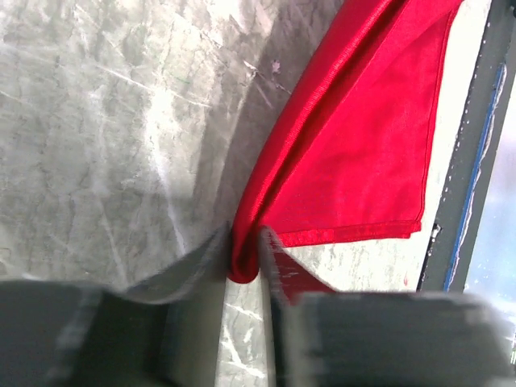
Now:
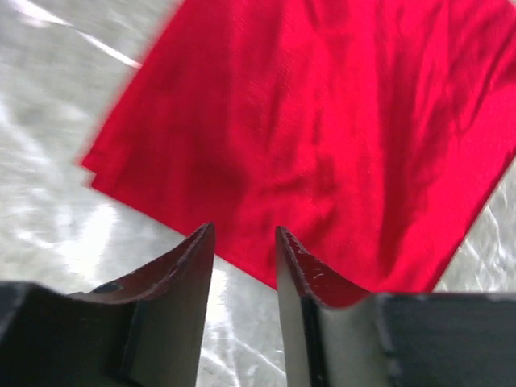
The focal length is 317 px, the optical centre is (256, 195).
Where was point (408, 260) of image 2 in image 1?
[365, 181]
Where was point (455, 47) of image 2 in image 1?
out of view
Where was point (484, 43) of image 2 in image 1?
out of view
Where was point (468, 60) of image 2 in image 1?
out of view
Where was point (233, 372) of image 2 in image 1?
[229, 344]
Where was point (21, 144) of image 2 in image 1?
out of view
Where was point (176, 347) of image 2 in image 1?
on the gripper
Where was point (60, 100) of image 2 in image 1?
out of view
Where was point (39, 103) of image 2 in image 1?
out of view
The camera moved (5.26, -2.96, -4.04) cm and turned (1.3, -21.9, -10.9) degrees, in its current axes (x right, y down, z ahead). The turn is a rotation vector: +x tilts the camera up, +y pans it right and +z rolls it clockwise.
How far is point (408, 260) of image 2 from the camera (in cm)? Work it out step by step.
Same point in image 1: (365, 181)
Lens distortion: small
Corrected for the turn = (365, 181) rotated by (-1.3, 21.9, 10.9) degrees = (530, 225)
Disparity in x = 530 - 408 = 122 px
Pixels from centre = 530 - 256 = 274 px
Depth = (focal length × move right - pixels from centre × move ahead) / disparity = (317 × 5.26 - 274 × (-4.04)) / 122 = (1667.42 - (-1106.96)) / 122 = 2774.38 / 122 = 22.7 cm
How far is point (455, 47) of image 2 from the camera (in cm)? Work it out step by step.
Same point in image 1: out of view, so can't triangulate
Depth by eye ≈ 20.6 cm
